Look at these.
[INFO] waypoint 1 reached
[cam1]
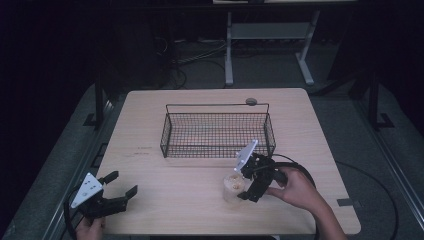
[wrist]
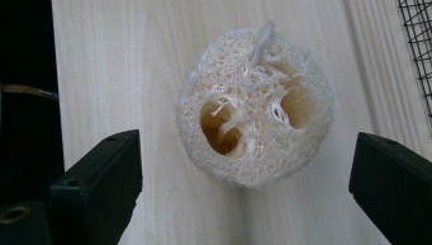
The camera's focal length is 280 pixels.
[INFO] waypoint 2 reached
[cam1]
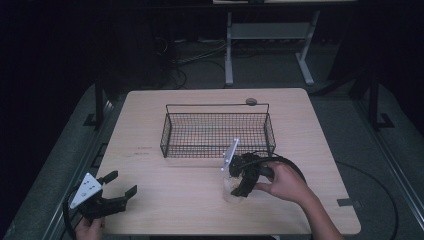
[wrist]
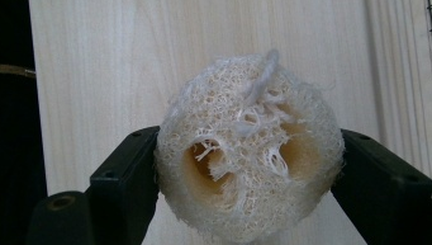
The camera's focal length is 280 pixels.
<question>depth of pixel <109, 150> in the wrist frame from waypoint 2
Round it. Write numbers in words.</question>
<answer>seventeen centimetres</answer>
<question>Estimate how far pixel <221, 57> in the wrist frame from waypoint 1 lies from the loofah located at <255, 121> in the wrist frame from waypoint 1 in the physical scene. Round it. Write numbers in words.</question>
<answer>three centimetres</answer>
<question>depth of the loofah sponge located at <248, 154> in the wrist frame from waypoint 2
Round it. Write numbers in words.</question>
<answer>seven centimetres</answer>
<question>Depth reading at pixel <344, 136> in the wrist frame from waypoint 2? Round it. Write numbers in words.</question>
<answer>eight centimetres</answer>
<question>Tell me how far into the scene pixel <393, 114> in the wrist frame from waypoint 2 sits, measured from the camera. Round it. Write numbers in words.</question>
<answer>seventeen centimetres</answer>
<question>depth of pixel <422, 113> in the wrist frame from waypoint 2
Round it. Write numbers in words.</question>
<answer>seventeen centimetres</answer>
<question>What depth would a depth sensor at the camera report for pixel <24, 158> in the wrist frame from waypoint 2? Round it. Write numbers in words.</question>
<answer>twenty-seven centimetres</answer>
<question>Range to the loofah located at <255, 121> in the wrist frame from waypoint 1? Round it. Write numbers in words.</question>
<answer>eleven centimetres</answer>
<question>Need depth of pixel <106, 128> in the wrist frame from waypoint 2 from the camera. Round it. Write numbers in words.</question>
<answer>seventeen centimetres</answer>
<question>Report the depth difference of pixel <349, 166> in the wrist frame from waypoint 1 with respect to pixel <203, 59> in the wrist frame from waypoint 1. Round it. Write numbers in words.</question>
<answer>seven centimetres</answer>
